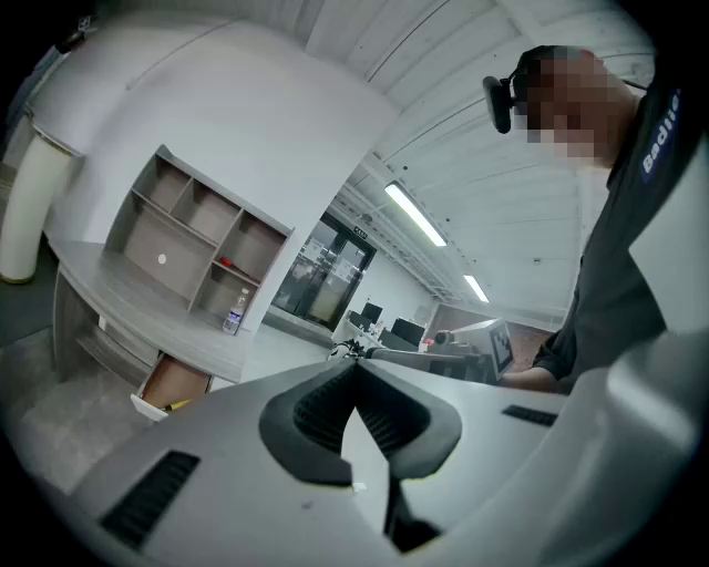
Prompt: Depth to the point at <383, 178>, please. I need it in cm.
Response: 192.5 cm.

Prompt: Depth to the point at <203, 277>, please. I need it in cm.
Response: 58.1 cm.

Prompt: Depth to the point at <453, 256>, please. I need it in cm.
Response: 281.9 cm.

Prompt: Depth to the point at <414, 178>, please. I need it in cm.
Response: 188.4 cm.

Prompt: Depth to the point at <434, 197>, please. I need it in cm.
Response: 201.6 cm.

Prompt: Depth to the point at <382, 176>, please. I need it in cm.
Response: 191.4 cm.

